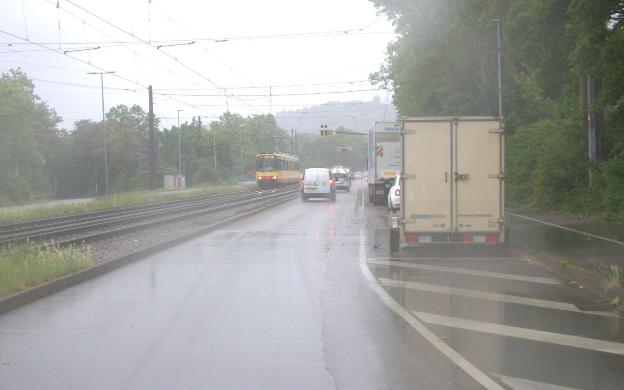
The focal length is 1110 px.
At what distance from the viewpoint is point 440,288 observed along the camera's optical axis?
20.5 m

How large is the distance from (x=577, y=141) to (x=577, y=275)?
21106 millimetres

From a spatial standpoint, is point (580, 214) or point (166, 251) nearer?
point (166, 251)

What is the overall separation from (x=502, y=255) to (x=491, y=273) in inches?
134

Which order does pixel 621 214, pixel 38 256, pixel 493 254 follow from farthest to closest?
pixel 621 214 > pixel 493 254 > pixel 38 256

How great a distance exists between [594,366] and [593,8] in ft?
68.6

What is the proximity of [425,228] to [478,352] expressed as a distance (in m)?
2.43

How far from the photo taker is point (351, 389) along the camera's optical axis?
7.74m

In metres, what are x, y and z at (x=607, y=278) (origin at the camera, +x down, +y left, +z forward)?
(1.12, -3.83, 14.34)

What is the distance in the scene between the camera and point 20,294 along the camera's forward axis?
1277 centimetres

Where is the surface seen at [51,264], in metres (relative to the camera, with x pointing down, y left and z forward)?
(0.98, 3.47, 14.96)

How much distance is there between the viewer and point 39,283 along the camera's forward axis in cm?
1383

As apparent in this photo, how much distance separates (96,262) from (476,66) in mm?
47617

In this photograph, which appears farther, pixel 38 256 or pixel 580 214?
pixel 580 214

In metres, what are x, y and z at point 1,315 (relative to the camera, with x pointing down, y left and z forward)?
(1.29, 3.22, 11.61)

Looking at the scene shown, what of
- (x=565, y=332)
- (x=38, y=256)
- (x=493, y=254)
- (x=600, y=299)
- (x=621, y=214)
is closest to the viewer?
(x=565, y=332)

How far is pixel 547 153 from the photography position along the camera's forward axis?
41.5 metres

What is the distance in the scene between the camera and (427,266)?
20.6 meters

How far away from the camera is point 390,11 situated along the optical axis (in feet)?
239

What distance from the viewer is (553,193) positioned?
123 ft

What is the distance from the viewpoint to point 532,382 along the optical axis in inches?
318

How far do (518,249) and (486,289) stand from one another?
1.57 m

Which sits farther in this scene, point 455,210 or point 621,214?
point 621,214
